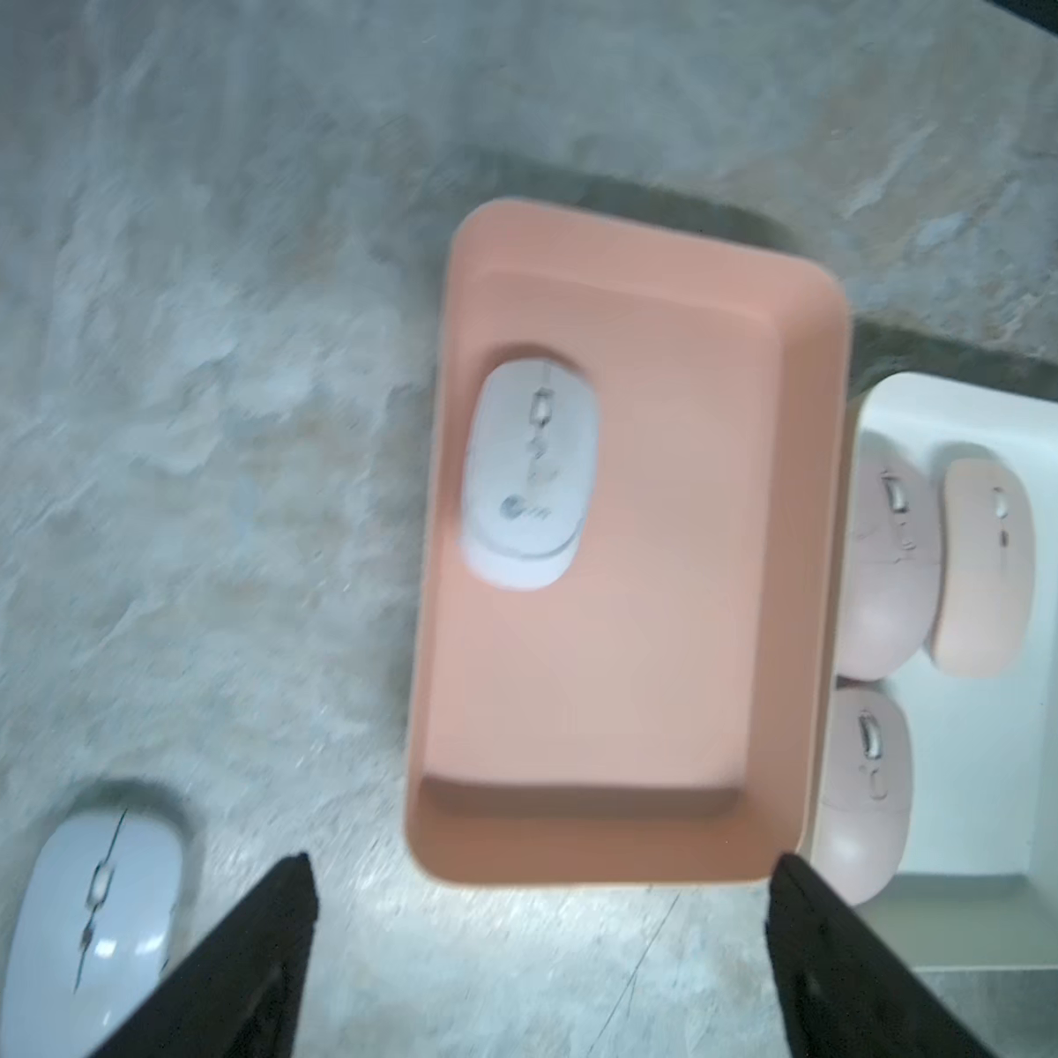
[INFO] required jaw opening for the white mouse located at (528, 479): 57mm.
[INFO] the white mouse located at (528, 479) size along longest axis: 100mm.
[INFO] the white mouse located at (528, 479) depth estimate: 257mm.
